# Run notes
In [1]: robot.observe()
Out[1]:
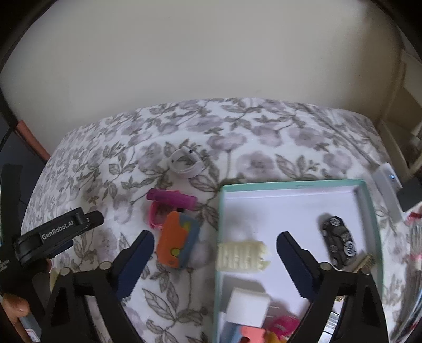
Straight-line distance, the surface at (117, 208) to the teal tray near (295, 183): 29 centimeters.
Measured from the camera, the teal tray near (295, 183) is 20 centimeters away.
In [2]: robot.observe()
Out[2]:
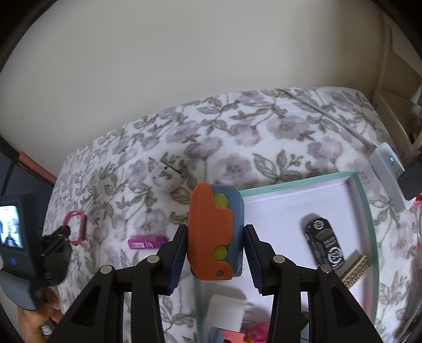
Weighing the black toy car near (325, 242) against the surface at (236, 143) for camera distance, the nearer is the black toy car near (325, 242).
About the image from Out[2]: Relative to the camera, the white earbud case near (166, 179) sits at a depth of 28 centimeters.
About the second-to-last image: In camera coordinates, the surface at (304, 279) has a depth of 7 centimeters.
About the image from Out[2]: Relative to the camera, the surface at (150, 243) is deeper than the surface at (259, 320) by 8 centimeters.
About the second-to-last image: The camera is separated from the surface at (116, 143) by 36 centimeters.
